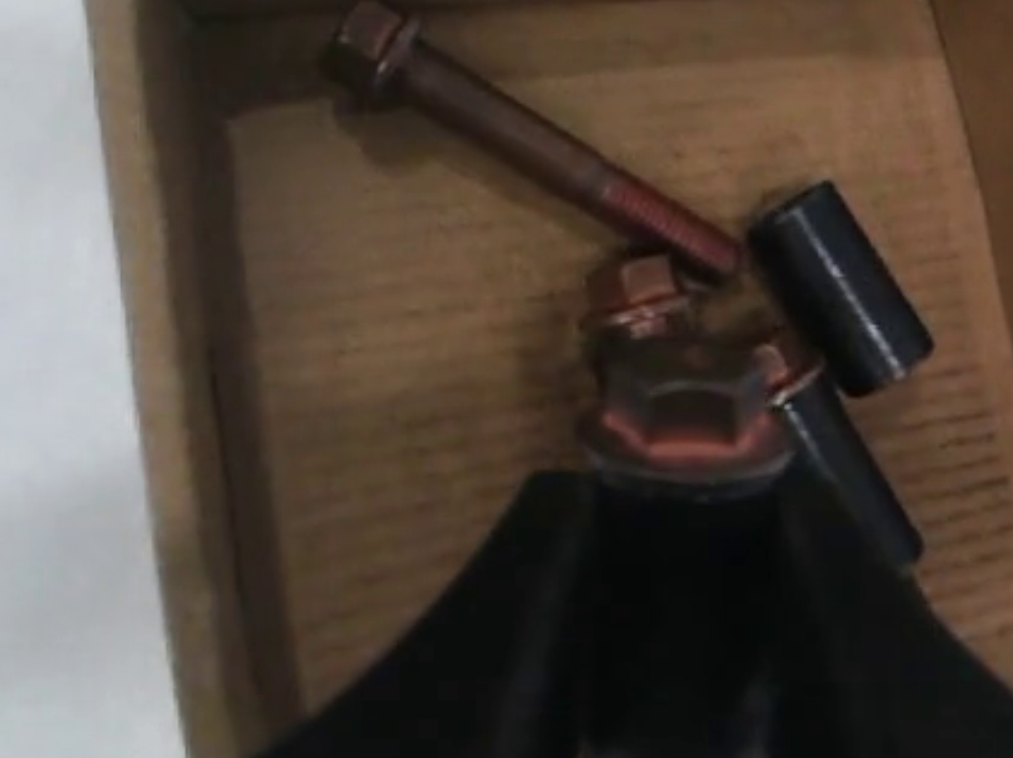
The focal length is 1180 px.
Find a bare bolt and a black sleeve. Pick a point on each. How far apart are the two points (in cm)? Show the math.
Bare bolt: pixel (513, 157), depth: about 18.2 cm
Black sleeve: pixel (850, 285), depth: about 18.8 cm
Gap in the image plane: about 5.6 cm
Depth gap = 18.8 - 18.2 = 0.6 cm
Straight-line distance = sqrt(gap in the image plane^2 + depth gap^2) = sqrt(5.6^2 + 0.6^2) = 5.6 cm
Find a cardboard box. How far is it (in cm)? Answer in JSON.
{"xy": [152, 323], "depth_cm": 13.6}
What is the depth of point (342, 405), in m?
0.173
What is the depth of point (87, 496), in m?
0.162
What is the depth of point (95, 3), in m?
0.139
